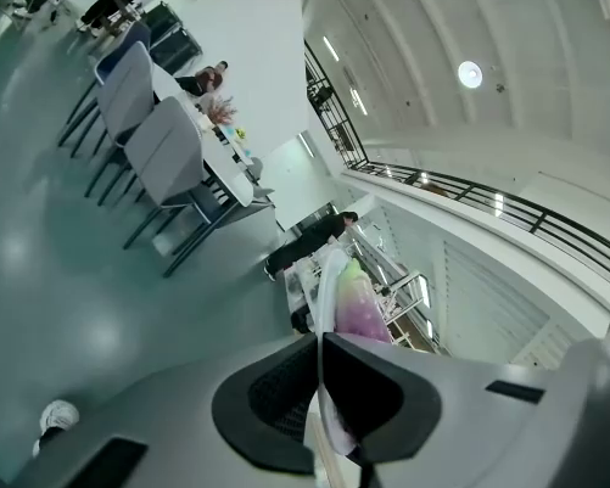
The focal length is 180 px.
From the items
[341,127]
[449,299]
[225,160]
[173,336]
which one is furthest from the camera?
[341,127]

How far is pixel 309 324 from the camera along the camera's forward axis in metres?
2.60

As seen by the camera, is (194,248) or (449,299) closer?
(194,248)

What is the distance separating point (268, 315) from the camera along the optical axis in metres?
2.29

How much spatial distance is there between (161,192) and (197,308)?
91.8 centimetres

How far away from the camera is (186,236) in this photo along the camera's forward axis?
1578 millimetres

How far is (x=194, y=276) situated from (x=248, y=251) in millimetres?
1528

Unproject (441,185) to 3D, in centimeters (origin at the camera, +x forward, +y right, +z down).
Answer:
(311.5, 277.0, -121.2)

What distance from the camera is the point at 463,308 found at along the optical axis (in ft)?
9.42

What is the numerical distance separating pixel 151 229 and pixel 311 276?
2.42 m

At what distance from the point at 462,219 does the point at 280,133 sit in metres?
3.76

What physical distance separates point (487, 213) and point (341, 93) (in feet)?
19.39

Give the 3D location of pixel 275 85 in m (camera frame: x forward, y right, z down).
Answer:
(3.121, -0.650, -3.279)

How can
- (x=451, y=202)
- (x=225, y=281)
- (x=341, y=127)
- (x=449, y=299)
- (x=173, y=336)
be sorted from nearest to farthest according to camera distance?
(x=173, y=336)
(x=225, y=281)
(x=451, y=202)
(x=449, y=299)
(x=341, y=127)

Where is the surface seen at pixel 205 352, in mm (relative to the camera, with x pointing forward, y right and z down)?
(1093, -700, 747)

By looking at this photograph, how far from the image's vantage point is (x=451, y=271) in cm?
280.7

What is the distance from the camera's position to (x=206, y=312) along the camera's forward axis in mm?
1341

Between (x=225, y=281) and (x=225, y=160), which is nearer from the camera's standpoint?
(x=225, y=160)

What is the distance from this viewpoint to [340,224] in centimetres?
278.1

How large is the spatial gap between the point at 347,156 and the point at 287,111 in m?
2.79

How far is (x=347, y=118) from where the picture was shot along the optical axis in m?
4.98

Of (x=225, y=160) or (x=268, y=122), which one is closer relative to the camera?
(x=225, y=160)

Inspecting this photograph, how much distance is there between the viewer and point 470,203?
92.81 inches
